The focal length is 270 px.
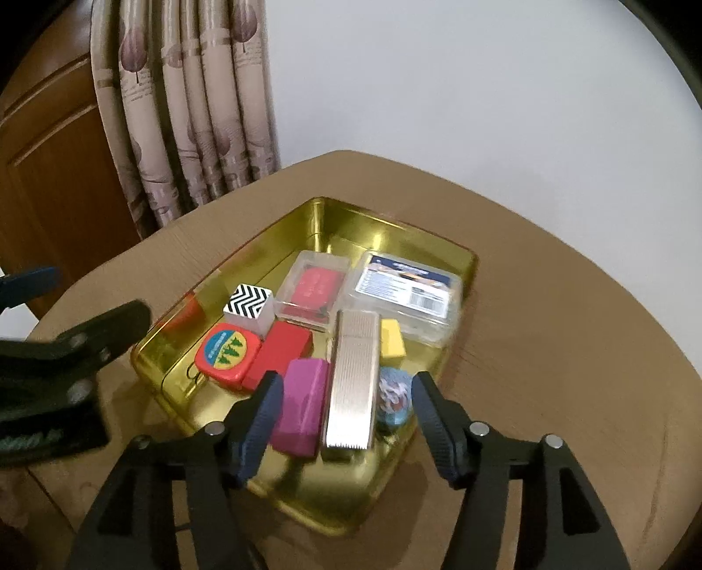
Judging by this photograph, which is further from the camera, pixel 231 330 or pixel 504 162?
pixel 504 162

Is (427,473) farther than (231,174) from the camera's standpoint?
No

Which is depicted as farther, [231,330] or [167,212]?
[167,212]

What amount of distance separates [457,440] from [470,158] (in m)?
0.50

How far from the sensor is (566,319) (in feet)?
0.82

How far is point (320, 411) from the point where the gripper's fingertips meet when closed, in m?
0.05

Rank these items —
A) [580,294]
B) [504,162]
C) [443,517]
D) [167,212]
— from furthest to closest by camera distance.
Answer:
[167,212]
[504,162]
[580,294]
[443,517]

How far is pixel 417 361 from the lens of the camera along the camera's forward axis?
8.69 inches

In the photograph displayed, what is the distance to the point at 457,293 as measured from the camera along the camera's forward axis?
21.3cm

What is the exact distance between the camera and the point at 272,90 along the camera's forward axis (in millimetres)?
577

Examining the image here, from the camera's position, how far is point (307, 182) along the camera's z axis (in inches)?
17.21

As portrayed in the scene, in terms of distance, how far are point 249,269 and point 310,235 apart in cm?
9.0

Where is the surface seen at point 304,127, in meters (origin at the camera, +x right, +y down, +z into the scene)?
(-0.119, -0.456, 0.611)

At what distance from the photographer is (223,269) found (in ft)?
0.74

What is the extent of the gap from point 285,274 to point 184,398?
6.29 inches

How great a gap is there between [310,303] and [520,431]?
218 millimetres

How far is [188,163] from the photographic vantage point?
505mm

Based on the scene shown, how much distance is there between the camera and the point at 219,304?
231 millimetres

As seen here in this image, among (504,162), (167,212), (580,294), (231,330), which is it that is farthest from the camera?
(167,212)

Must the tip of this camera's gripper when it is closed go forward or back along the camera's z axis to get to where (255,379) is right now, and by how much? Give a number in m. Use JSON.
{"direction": "forward", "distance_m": 0.055}

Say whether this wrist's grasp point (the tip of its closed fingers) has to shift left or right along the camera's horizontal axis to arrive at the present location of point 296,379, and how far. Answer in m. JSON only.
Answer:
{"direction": "left", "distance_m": 0.035}

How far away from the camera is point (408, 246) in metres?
0.27

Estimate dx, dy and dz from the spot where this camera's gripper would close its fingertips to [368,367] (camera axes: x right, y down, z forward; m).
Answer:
(0.011, 0.006, 0.034)

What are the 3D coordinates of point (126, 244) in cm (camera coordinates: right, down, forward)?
(-55.6, -13.6, 49.4)

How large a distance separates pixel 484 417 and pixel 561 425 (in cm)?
9.1

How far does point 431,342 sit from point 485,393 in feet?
0.23

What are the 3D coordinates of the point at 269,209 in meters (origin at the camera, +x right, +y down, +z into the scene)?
(-0.120, -0.133, 0.380)
